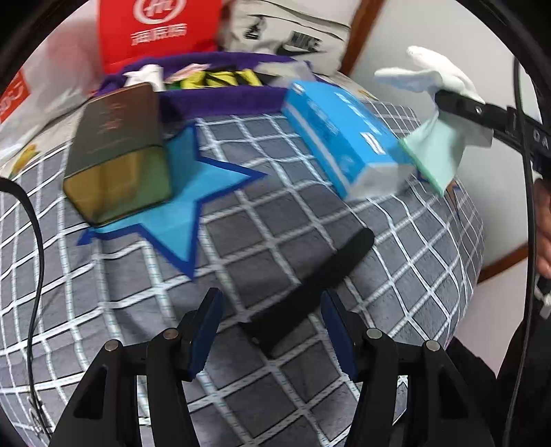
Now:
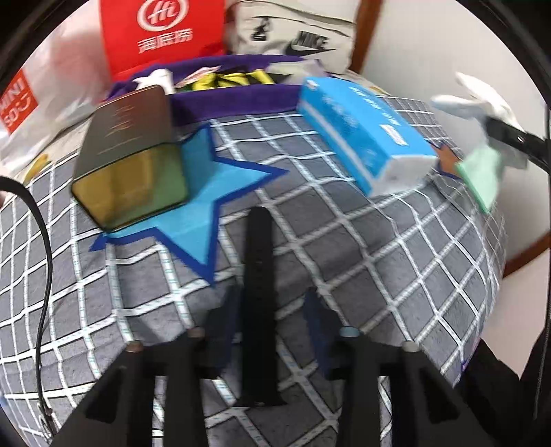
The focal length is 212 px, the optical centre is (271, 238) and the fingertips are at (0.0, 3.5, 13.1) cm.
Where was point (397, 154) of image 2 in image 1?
[374, 162]
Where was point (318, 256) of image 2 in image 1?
[291, 256]
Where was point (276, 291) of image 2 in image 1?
[253, 287]
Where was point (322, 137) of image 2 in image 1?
[303, 141]
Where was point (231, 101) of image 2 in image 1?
[218, 101]
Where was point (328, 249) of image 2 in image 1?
[302, 249]
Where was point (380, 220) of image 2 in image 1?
[353, 225]
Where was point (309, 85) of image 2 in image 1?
[295, 88]
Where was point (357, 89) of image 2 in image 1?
[342, 95]
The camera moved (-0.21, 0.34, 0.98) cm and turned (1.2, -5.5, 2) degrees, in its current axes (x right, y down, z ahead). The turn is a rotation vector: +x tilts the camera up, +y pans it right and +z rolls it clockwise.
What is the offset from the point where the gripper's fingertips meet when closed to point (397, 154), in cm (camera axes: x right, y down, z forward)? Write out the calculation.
Match in image 1: (374, 162)
Lens distortion: too large to triangulate
Depth ≈ 13.7 cm
Right of the camera ≈ 10.0 cm
Down from the camera ≈ -6.8 cm
Offset = (right, down, depth) - fingertips = (10.0, -6.8, 13.7) - (0.0, 3.5, 13.1) = (10.0, -10.3, 0.6) cm
Between the fingers? no
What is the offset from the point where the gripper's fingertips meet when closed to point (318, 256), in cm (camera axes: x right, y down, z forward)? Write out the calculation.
Match in image 1: (291, 256)
Lens distortion: small
Corrected for the turn = (291, 256) rotated by (-1.2, 5.5, -2) degrees = (313, 260)
Disparity in x = 313 - 318 = -5 px, too small to triangulate
Depth ≈ 14.3 cm
Right of the camera = (x - centre x) * depth / focal length = (318 - 271) * 14.3 / 212 = 3.2 cm
Down from the camera = (y - centre y) * depth / focal length = (256 - 238) * 14.3 / 212 = 1.2 cm
Offset = (right, down, depth) - fingertips = (3.2, 1.2, 14.3) - (0.0, 3.5, 13.1) = (3.2, -2.3, 1.2) cm
Between the fingers? no
